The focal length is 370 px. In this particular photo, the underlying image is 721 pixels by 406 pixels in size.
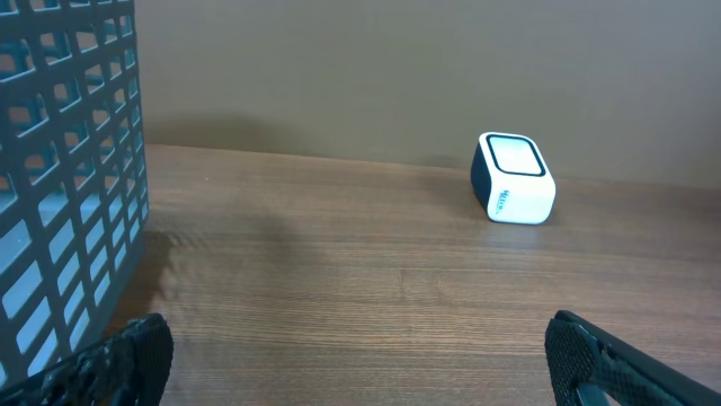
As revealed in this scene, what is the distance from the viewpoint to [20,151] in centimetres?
15.9

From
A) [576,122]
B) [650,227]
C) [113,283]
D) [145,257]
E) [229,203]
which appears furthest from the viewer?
[576,122]

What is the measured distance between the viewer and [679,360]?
12.70 inches

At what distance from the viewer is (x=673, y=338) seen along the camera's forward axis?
344 millimetres

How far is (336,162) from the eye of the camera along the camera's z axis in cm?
61.4

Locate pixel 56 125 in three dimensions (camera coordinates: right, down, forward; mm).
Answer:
(-157, -41, 187)

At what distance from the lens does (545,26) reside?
53.5cm

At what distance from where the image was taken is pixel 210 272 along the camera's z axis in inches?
13.99

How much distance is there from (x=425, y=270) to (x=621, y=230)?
1.074 ft

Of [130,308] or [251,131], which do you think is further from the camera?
[251,131]

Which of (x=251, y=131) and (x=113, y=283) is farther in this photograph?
(x=251, y=131)

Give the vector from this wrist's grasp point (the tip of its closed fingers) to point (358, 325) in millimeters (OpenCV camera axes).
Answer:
(-1, 72, 224)

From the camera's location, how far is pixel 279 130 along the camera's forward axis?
0.61 metres

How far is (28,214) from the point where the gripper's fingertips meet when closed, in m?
0.17

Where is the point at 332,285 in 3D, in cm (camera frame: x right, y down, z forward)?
(-2.8, 8.0, 35.8)

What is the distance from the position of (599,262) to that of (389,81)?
383 mm

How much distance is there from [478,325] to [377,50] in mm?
411

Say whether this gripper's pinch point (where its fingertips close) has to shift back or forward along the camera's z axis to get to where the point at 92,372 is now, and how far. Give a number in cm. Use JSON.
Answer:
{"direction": "back", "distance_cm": 2.7}

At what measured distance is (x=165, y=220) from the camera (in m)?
0.42

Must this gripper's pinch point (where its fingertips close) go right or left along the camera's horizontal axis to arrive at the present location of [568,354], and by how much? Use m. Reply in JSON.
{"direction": "right", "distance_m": 0.048}

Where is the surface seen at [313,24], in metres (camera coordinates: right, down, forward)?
(-0.069, -0.260, 0.526)

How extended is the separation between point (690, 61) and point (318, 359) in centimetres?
70.7

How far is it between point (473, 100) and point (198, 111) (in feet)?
1.46

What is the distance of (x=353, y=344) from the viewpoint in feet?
0.99

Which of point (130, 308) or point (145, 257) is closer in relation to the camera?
point (130, 308)

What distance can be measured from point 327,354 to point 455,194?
1.138 ft

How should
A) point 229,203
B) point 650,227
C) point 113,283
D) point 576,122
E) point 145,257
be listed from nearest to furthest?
1. point 113,283
2. point 145,257
3. point 229,203
4. point 650,227
5. point 576,122
